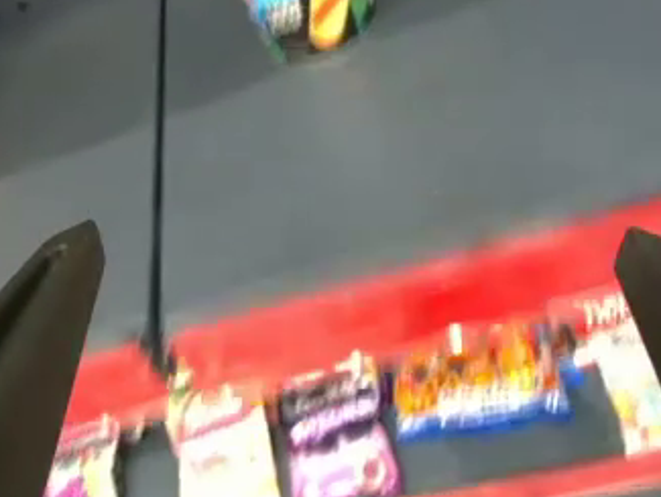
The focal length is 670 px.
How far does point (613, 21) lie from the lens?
0.317 m

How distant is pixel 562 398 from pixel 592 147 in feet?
1.280

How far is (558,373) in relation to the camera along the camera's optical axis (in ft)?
2.049

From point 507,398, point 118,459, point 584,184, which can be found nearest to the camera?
point 584,184

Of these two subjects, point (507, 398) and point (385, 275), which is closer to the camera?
point (385, 275)

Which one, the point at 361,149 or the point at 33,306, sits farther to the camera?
the point at 361,149

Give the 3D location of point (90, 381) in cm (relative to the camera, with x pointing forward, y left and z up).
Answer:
(31.8, 11.5, -6.4)

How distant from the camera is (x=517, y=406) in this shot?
2.027ft

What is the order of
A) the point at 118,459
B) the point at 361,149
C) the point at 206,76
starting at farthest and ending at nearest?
the point at 118,459 > the point at 206,76 > the point at 361,149

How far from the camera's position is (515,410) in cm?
61.8

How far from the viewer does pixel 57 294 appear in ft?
0.342

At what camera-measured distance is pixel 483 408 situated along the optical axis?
0.625 m

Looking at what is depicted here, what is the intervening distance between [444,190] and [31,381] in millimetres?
228

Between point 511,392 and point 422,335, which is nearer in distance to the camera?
point 422,335

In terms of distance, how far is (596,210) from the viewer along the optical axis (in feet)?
0.878

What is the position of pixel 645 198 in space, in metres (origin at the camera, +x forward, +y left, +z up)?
(0.264, -0.122, 0.019)

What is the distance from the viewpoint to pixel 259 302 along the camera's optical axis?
11.77 inches

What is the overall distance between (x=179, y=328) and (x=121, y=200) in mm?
99

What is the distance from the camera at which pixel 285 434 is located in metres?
0.690

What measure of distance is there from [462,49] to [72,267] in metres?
0.273

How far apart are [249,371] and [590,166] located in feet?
0.569

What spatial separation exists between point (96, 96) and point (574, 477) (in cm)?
51.3

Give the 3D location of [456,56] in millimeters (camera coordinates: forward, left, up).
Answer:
(338, -62, 95)
